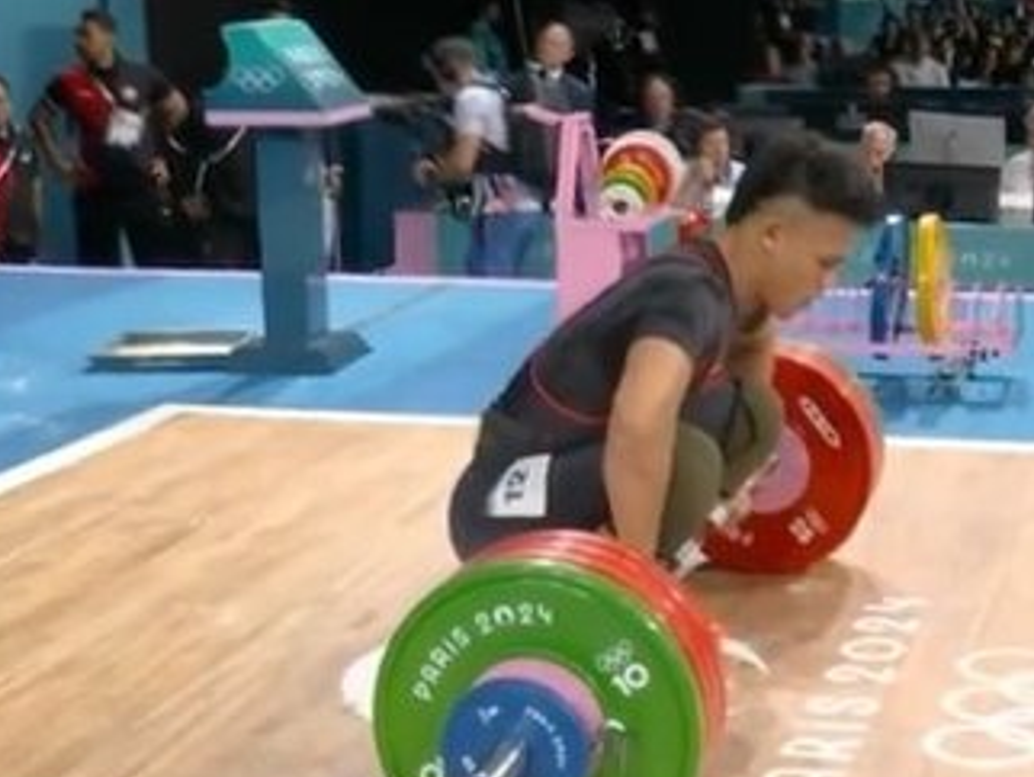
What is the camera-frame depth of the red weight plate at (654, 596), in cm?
263.7
